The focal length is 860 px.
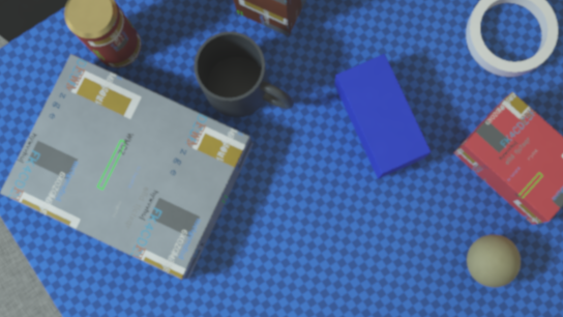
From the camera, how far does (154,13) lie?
0.997 meters

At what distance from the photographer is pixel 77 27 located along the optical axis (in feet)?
2.817

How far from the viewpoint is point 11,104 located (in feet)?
3.242

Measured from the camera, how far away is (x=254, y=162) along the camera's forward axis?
38.25 inches

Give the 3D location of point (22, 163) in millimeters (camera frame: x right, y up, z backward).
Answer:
(-275, -5, -919)

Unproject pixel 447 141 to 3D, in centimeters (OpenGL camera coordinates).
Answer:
(18.8, 1.9, -96.8)

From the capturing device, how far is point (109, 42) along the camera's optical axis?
2.919 feet

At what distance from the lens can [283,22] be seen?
3.081 feet

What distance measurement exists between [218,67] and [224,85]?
0.021 m

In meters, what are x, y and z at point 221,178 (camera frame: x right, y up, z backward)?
(-0.063, -0.021, -0.911)

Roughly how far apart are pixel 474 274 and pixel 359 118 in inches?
8.09

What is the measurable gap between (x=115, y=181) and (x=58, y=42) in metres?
0.195

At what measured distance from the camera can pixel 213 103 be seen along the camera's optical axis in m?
0.927

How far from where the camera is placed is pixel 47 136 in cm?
92.2

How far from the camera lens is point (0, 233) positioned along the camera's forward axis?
1888 mm
